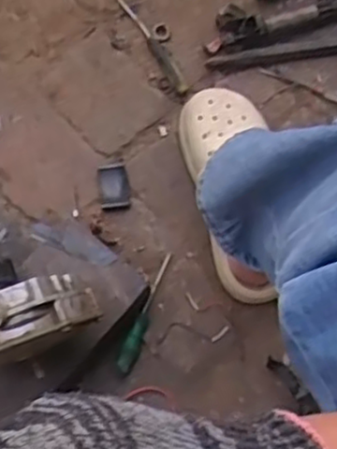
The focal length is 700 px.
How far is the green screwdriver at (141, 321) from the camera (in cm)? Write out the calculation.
Edges: (166, 255), (127, 374)
Actual size across the view ≈ 14.2 cm
Apparent size = √((166 − 127)² + (374 − 255)²) = 125 px
Depth = focal length × actual size ÷ apparent size = 700 × 14.2 ÷ 125 = 79.5 cm
